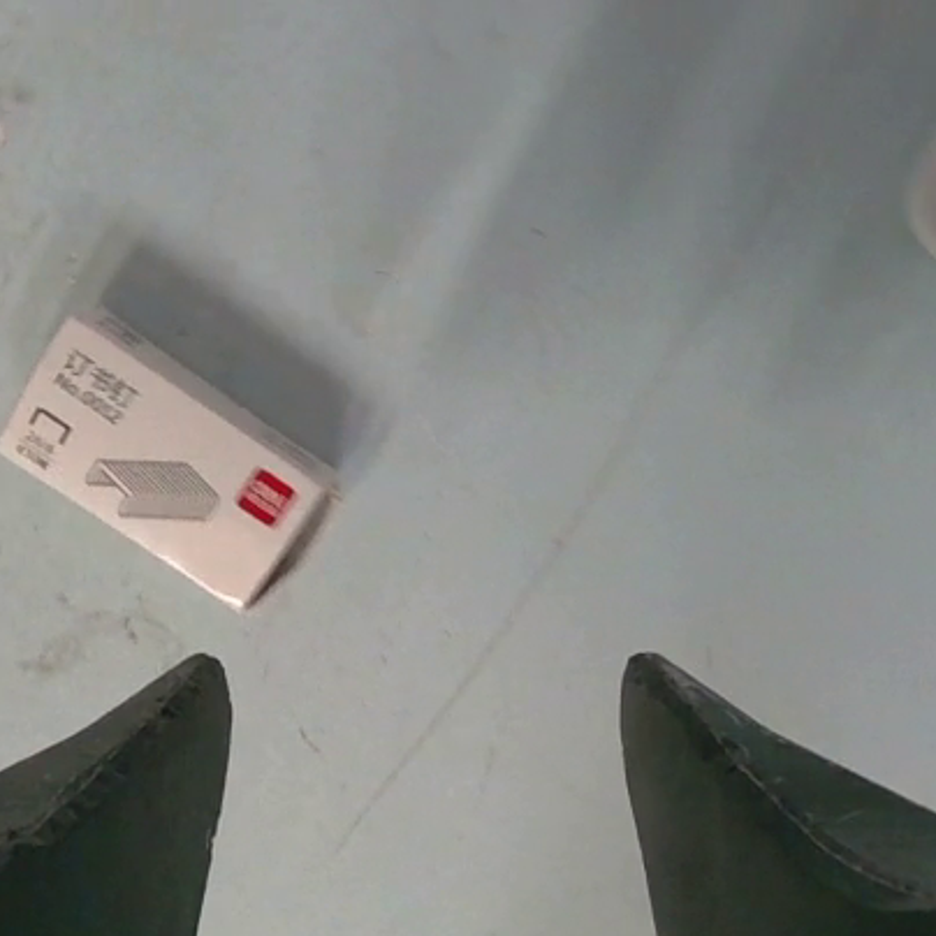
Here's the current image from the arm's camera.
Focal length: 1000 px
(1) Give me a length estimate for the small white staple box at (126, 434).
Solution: 6 centimeters
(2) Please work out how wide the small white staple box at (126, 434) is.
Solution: 3 centimeters
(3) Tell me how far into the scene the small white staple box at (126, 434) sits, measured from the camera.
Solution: 18 centimeters
